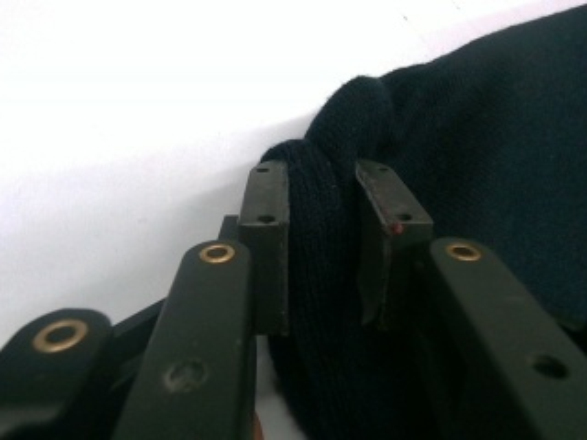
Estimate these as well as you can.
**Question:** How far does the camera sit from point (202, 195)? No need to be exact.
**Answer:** around 11 cm

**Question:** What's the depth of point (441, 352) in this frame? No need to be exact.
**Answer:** around 6 cm

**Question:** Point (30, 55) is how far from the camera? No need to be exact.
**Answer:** around 12 cm

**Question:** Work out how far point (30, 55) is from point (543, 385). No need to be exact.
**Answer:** around 15 cm

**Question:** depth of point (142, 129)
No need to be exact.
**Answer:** around 12 cm

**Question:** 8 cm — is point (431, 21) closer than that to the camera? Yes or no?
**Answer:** no

